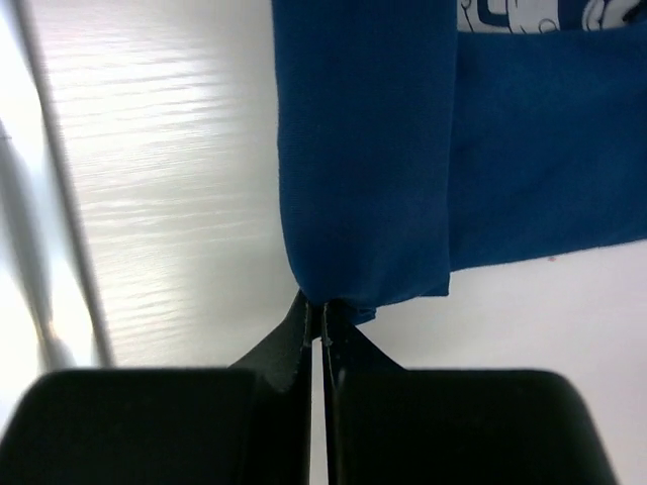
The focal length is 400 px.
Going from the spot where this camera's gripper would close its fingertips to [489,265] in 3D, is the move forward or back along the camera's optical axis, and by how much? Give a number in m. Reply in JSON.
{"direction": "forward", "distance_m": 0.036}

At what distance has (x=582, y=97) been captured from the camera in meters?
0.172

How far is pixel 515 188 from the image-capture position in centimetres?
17.2

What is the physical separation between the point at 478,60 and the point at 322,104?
72 millimetres

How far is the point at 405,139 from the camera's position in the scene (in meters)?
0.146

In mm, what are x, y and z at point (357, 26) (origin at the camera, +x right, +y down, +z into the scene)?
(13, -77, 139)

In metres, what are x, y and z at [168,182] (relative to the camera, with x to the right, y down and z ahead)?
(-0.058, -0.023, 0.149)

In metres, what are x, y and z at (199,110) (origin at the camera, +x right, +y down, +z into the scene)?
(-0.046, -0.050, 0.149)

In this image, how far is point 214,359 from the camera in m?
0.161

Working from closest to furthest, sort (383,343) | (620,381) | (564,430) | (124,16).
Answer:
(564,430) < (124,16) < (383,343) < (620,381)

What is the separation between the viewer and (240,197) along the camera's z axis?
0.513 ft

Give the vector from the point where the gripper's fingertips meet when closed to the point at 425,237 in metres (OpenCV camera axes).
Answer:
(0.042, -0.023, 0.003)

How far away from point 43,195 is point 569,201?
0.216 metres

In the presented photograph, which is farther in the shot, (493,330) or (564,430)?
(493,330)

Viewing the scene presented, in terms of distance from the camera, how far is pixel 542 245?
0.604ft

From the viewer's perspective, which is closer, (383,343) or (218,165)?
(218,165)

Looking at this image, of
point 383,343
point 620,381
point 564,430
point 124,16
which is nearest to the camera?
point 564,430

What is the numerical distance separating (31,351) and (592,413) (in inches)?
10.74

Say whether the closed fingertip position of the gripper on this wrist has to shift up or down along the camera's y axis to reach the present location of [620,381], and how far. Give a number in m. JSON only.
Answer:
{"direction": "down", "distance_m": 0.057}

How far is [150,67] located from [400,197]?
0.339 feet

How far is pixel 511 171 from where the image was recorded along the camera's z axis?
17.0cm

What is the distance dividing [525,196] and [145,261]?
16.2 centimetres

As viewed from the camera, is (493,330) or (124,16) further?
(493,330)

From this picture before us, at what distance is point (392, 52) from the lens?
14.2 centimetres

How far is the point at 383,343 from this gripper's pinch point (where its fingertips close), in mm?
50

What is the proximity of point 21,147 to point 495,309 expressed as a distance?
8.20 inches

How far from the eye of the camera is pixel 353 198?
14.2 centimetres
